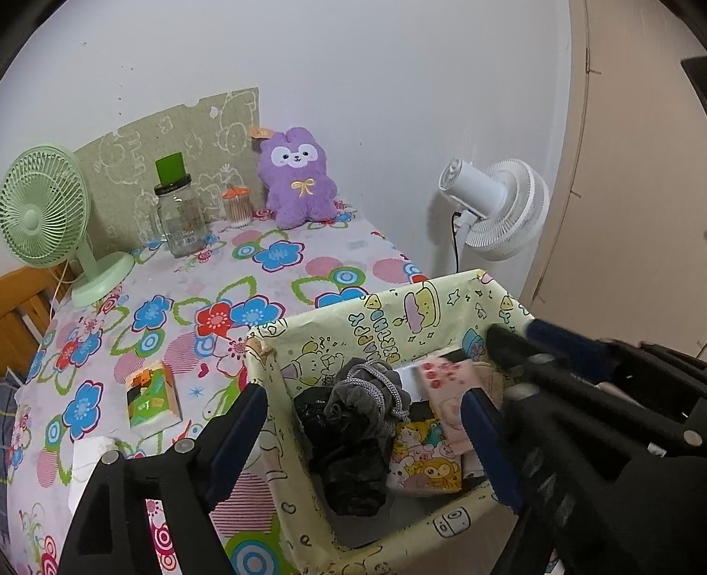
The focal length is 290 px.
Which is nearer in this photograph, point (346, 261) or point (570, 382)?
point (570, 382)

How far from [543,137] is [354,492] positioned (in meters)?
1.175

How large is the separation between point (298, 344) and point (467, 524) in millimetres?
152

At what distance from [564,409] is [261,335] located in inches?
6.61

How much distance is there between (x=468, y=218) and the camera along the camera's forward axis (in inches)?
26.64

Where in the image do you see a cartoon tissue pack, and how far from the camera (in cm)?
[425,466], 16.0 cm

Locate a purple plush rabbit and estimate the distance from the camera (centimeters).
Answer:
(298, 180), 50.2 centimeters

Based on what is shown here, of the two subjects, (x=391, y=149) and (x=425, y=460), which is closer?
(x=425, y=460)

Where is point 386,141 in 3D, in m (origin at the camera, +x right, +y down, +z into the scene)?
(0.079, -0.363, 0.649)

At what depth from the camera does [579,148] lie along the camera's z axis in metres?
0.725

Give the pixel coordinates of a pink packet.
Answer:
[448,386]

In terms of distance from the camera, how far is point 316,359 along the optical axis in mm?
206

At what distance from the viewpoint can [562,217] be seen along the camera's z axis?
903 mm

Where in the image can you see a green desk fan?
(46, 217)

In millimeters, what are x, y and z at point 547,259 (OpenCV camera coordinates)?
(827, -137, 1033)

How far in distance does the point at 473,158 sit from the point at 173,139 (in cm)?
79.6

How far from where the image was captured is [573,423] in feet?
0.168

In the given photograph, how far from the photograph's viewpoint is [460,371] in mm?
208

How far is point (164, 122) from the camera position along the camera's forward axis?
0.425 metres

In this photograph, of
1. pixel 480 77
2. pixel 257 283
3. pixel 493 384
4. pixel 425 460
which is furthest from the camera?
pixel 480 77

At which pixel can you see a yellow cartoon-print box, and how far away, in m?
(387, 311), 0.209 m

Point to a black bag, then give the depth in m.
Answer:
(350, 470), 0.150 m

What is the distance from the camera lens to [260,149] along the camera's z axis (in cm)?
55.2
